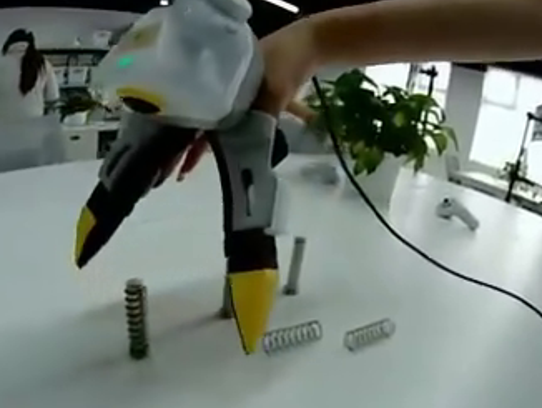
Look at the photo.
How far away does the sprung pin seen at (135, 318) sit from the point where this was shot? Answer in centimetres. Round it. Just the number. 21
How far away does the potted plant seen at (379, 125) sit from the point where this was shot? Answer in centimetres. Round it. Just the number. 81
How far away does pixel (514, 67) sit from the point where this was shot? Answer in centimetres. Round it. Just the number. 439
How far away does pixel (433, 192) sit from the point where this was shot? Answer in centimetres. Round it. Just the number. 125
